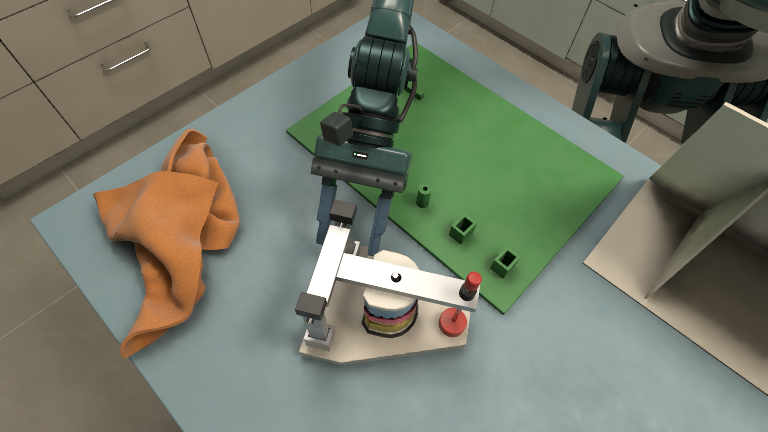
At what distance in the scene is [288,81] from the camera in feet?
2.558

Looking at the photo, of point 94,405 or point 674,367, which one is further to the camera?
point 94,405

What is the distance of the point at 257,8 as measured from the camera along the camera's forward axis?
183.8 centimetres

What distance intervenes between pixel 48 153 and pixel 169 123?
424 mm

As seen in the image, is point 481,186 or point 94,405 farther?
point 94,405

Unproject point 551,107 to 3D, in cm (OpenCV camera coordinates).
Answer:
(27.8, -18.0, 76.6)

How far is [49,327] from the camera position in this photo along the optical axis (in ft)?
4.633

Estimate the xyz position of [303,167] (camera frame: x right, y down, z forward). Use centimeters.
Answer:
(-12.0, -7.2, 68.7)

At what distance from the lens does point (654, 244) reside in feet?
2.074

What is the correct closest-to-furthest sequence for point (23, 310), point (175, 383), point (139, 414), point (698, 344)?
point (175, 383), point (698, 344), point (139, 414), point (23, 310)

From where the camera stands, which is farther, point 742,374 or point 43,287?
point 43,287

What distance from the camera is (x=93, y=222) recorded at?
24.74 inches

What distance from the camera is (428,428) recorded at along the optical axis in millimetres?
507

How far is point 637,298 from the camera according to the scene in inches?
23.23

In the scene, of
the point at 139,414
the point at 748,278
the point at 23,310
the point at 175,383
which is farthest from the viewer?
the point at 23,310

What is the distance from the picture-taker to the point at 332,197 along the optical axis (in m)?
0.561

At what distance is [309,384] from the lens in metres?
0.527

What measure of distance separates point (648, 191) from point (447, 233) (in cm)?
31.3

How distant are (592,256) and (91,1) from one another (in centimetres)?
155.7

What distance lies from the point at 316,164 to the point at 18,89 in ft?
4.515

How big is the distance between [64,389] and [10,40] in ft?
3.281

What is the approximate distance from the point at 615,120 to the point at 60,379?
1.627 metres

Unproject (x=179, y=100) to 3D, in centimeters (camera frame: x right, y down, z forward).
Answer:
(-84.9, -47.9, 191.8)
